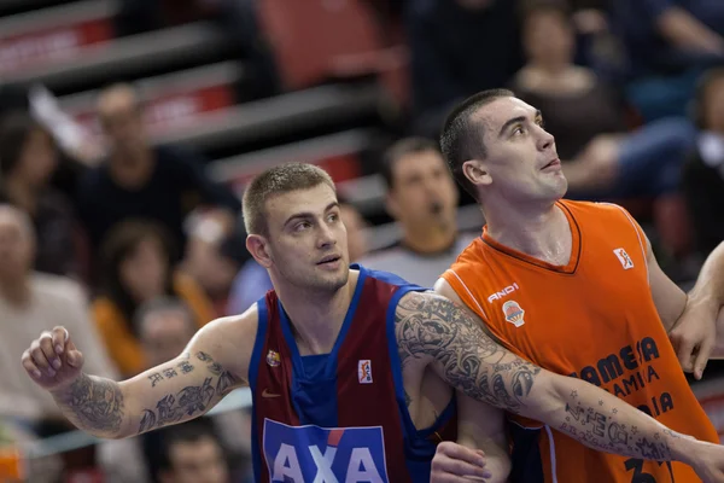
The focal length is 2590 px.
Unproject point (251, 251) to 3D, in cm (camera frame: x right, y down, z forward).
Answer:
(-39, 4, 908)

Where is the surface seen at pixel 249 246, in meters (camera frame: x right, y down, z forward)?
(-0.39, 0.02, 9.04)

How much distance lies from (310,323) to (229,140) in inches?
428

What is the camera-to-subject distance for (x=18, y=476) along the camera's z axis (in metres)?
12.3

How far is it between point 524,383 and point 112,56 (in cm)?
1251

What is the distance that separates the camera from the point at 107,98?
16.6 metres

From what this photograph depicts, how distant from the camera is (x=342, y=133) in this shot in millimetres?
20406

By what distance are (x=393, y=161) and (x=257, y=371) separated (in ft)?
15.8

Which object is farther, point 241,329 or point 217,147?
point 217,147

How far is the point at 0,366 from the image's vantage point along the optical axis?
549 inches

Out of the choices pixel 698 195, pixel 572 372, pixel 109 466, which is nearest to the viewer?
pixel 572 372

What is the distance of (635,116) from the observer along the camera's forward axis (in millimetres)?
18078

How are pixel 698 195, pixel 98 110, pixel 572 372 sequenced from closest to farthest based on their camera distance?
pixel 572 372 → pixel 698 195 → pixel 98 110

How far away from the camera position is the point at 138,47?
20.7 m

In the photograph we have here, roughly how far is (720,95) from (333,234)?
7.21 m

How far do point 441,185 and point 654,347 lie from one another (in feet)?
15.2

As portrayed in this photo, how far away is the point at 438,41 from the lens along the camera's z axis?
59.9 ft

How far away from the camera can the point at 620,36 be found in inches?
739

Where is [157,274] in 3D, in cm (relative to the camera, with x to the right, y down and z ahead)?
(-118, 19, 1495)

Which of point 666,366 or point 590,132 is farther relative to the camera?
point 590,132

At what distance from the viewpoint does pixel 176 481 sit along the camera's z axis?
42.1ft

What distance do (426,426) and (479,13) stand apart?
9598mm
